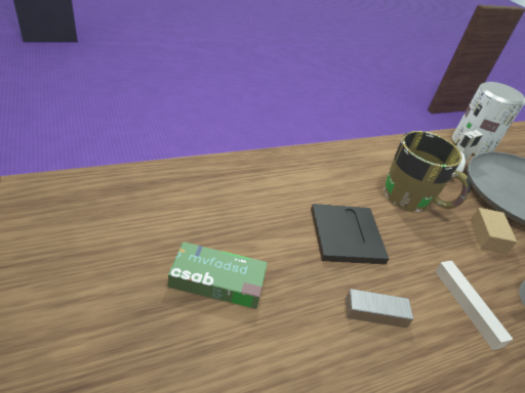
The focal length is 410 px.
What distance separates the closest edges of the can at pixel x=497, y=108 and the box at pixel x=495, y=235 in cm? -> about 17.9 centimeters
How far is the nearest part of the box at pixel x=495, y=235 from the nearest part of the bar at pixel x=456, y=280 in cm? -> about 7.7 centimeters
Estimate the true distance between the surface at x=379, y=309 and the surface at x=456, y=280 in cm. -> about 11.6 centimeters
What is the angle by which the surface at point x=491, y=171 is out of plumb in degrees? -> about 90°
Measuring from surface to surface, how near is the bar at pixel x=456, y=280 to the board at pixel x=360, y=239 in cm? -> about 6.2 centimeters
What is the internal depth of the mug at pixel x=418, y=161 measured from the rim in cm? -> about 8.4 centimeters
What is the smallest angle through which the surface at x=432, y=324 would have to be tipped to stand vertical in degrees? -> about 90°
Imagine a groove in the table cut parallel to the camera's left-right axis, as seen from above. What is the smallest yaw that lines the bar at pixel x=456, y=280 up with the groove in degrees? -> about 73°
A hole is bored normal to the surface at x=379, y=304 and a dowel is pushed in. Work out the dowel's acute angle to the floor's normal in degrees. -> about 0°
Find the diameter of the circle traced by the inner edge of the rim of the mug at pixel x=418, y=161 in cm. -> about 7.5 centimeters
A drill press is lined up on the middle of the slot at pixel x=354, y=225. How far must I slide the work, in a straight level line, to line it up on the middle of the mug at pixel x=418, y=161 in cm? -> about 13.2 centimeters
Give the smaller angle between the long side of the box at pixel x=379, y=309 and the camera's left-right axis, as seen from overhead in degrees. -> about 5°
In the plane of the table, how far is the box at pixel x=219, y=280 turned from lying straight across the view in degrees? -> about 10°
